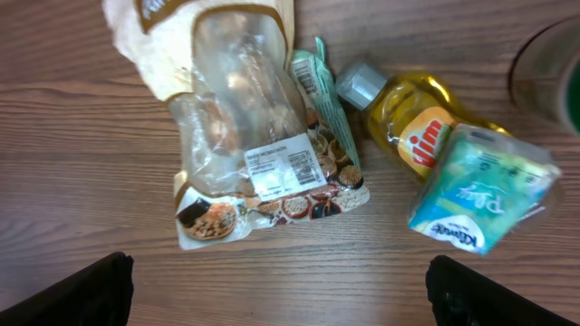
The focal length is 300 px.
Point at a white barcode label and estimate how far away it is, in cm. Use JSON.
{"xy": [283, 169], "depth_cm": 19.6}
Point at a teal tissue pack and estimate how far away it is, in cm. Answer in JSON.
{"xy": [476, 196], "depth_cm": 17.1}
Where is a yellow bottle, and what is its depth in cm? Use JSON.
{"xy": [410, 126], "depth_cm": 18.7}
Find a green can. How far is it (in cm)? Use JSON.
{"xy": [553, 73], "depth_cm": 15.9}
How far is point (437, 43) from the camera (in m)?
0.205
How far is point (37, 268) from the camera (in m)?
0.392
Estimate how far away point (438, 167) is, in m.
0.177
